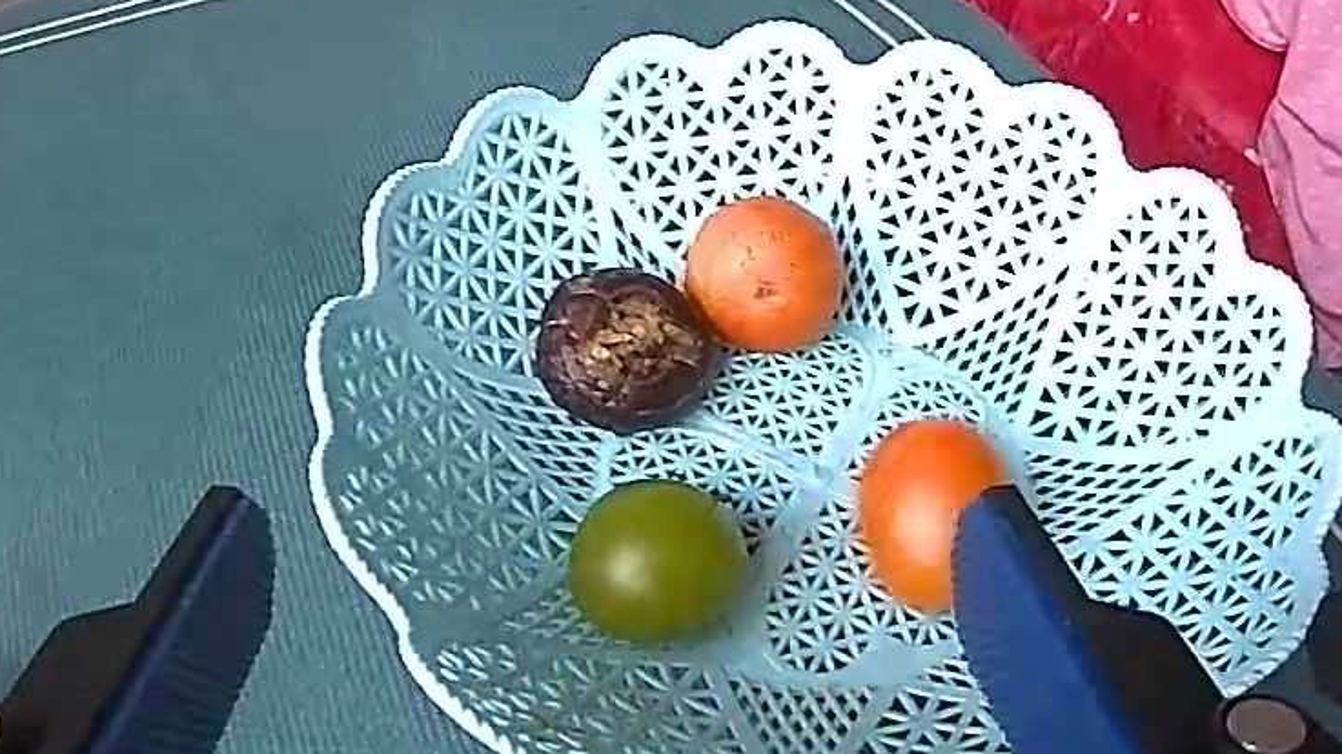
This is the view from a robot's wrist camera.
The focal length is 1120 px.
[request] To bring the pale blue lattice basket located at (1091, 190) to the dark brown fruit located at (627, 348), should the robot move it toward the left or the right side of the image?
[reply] left
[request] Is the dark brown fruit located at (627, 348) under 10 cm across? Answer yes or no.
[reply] Yes
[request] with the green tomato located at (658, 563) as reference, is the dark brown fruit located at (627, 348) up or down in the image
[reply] up
